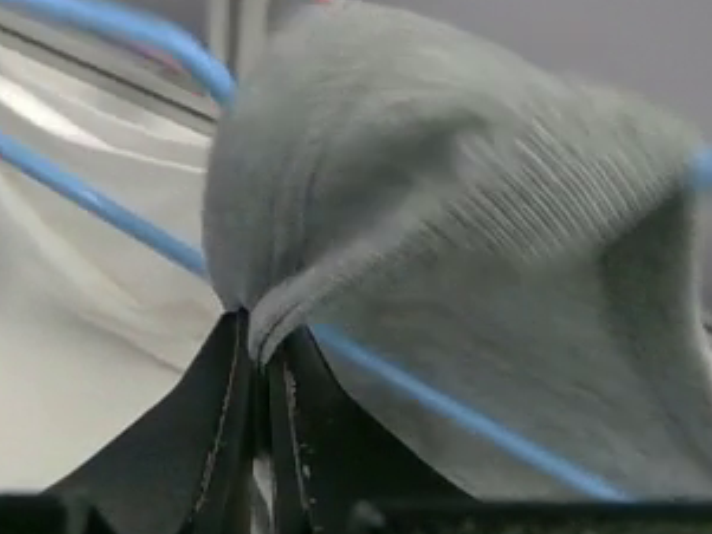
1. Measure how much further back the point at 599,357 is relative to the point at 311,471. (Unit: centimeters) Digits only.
7.3
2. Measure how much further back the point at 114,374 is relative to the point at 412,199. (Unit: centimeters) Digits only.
45.7
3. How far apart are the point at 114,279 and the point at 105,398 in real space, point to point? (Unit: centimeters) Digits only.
8.3
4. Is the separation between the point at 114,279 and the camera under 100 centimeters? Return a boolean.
True
